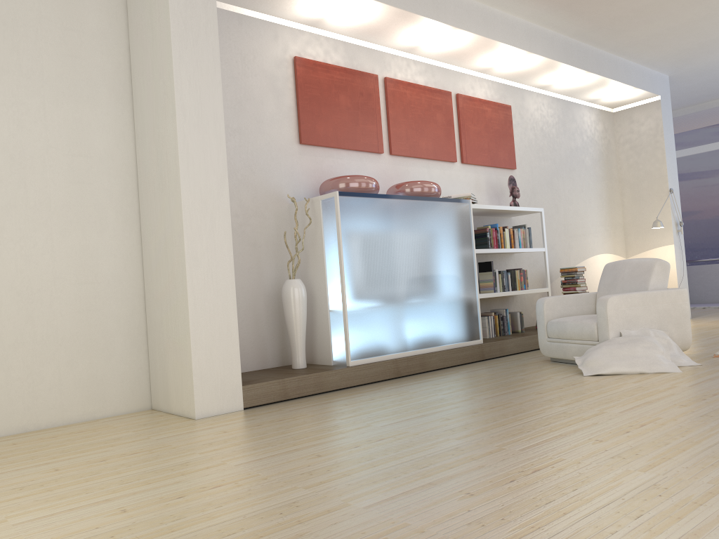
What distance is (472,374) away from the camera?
5.12 metres

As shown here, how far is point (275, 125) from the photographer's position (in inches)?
214

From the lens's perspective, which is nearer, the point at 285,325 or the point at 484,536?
the point at 484,536

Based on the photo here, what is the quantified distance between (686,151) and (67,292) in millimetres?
10665

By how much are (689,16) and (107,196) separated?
21.5 feet

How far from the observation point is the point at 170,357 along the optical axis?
4282 mm

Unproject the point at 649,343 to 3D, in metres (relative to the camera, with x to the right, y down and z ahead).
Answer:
(2.17, 0.56, 4.67)

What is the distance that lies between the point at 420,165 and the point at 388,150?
0.46 meters

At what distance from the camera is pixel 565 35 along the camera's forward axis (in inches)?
289

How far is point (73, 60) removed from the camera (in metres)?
4.39

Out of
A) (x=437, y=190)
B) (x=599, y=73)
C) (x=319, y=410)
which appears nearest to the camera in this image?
(x=319, y=410)

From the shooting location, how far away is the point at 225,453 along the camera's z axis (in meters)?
3.06

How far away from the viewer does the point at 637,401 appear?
11.7ft

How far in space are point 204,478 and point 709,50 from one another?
8569 millimetres

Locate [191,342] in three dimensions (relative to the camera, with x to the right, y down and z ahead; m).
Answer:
(-1.09, 0.47, 4.03)

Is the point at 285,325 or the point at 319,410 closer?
the point at 319,410

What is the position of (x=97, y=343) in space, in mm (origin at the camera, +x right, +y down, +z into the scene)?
(-1833, 518, 4352)

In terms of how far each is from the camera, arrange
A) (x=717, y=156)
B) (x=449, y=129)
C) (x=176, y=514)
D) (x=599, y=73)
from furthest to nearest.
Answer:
(x=717, y=156)
(x=599, y=73)
(x=449, y=129)
(x=176, y=514)

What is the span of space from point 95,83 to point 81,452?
8.58 feet

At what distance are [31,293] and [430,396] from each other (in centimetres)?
274

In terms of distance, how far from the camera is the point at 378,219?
17.1ft

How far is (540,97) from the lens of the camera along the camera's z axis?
323 inches
